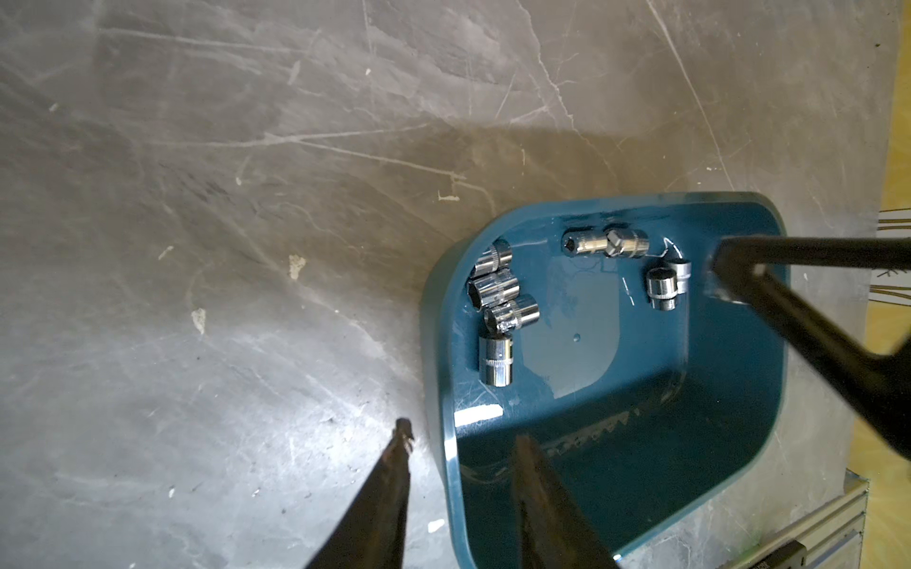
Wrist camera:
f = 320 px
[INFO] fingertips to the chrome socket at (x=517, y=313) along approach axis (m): 0.089
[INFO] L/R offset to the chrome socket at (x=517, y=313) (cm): 3.4 right
